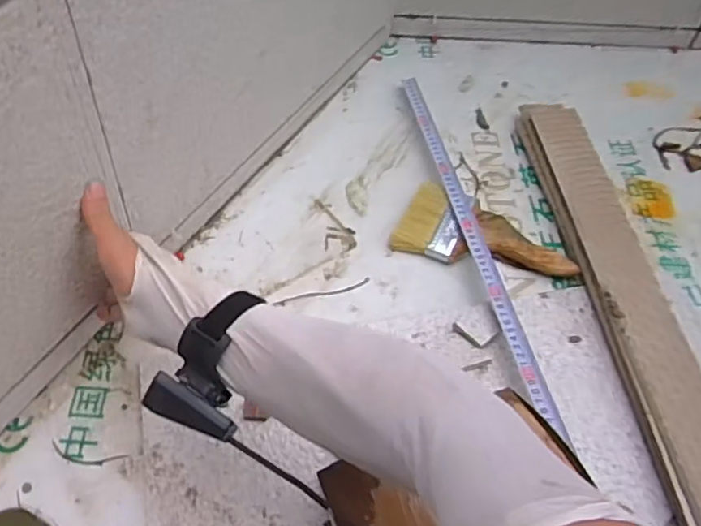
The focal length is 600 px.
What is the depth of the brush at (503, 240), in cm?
71.5
